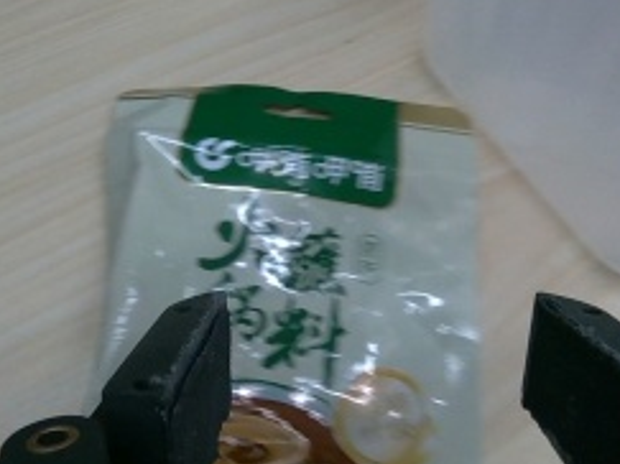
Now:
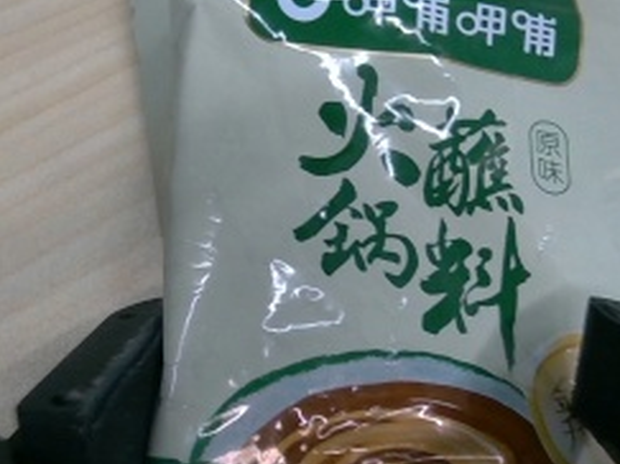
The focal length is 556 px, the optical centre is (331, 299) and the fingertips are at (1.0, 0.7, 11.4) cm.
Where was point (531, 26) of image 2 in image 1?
[364, 171]
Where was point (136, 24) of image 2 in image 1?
[108, 168]
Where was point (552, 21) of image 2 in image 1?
[380, 168]
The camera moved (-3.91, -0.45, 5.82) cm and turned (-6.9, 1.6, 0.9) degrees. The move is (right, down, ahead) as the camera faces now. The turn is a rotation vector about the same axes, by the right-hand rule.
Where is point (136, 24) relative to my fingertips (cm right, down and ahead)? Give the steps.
Same point in image 1: (108, 168)
Lens distortion: small
Corrected for the turn = (108, 168) rotated by (6.9, -1.6, -0.9) degrees = (78, 97)
Parallax in y = 97 − 24 = 73 px
Pixels from centre = 97 − 299 = -202 px
Depth = (focal length × move down − pixels from centre × move ahead) / parallax = (556 × (-0.45) − (-202) × 5.82) / 73 = (-250.2 − (-1175.64)) / 73 = 925.44 / 73 = 12.7 cm
Right of the camera = (x − centre x) × depth / focal length = (136 − 331) × 12.7 / 556 = -4.5 cm
Down from the camera = (y − centre y) × depth / focal length = (24 − 299) × 12.7 / 556 = -6.3 cm
Offset = (right, down, depth) − fingertips = (-4.5, -6.3, 12.7) − (1.0, 0.7, 11.4) = (-5.5, -7.0, 1.3) cm
Between the fingers? no
